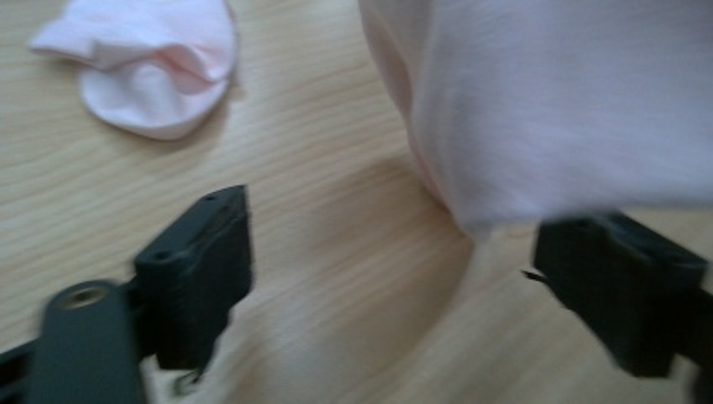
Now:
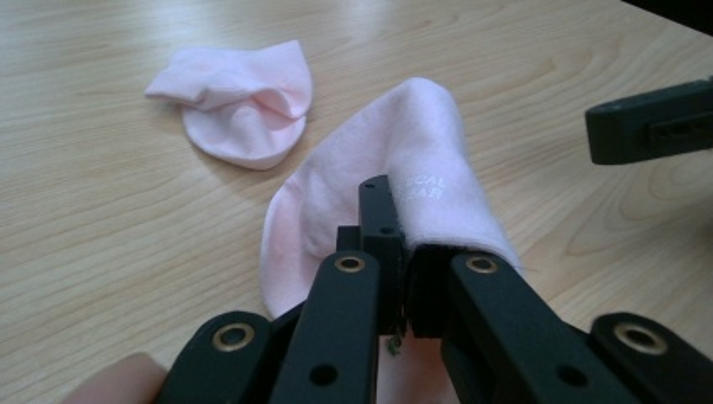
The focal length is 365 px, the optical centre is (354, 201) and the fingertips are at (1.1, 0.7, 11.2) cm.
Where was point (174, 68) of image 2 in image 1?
[69, 18]
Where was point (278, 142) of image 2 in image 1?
[190, 108]
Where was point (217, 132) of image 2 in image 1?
[117, 95]
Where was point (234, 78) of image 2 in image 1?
[135, 31]
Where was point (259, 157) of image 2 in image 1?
[163, 124]
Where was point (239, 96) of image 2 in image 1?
[138, 52]
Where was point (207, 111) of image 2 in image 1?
[106, 71]
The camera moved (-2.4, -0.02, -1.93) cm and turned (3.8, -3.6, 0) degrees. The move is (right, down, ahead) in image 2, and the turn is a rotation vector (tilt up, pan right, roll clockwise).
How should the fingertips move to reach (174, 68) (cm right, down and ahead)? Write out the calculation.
Same point in image 1: (69, 18)
Lens distortion: small
Without the rotation = (69, 18) rotated by (-3.8, 3.6, 0) degrees = (112, 55)
Parallax in x = 112 − 174 = -62 px
Pixels from centre = 112 − 354 = -242 px
Depth = (focal length × move right − pixels from centre × move ahead) / parallax = (365 × (-2.4) − (-242) × (-1.93)) / (-62) = (-876 − 467.06) / (-62) = -1343.06 / (-62) = 21.7 cm
Right of the camera ≈ -10.8 cm
Down from the camera ≈ -7.9 cm
From the fingertips = (right, down, depth) − fingertips = (-10.8, -7.9, 21.7) − (1.1, 0.7, 11.2) = (-11.9, -8.6, 10.5) cm
Would the fingertips close on that exact spot? no
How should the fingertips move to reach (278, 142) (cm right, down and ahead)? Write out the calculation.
Same point in image 1: (190, 108)
Lens distortion: small
Without the rotation = (190, 108) rotated by (-3.8, 3.6, 0) degrees = (219, 135)
Parallax in x = 219 − 278 = -59 px
Pixels from centre = 219 − 354 = -135 px
Depth = (focal length × move right − pixels from centre × move ahead) / parallax = (365 × (-2.4) − (-135) × (-1.93)) / (-59) = (-876 − 260.55) / (-59) = -1136.55 / (-59) = 19.3 cm
Right of the camera = (x − centre x) × depth / focal length = (278 − 354) × 19.3 / 365 = -4.0 cm
Down from the camera = (y − centre y) × depth / focal length = (142 − 201) × 19.3 / 365 = -3.1 cm
From the fingertips = (right, down, depth) − fingertips = (-4.0, -3.1, 19.3) − (1.1, 0.7, 11.2) = (-5.1, -3.8, 8.1) cm
Would the fingertips close on that exact spot? no
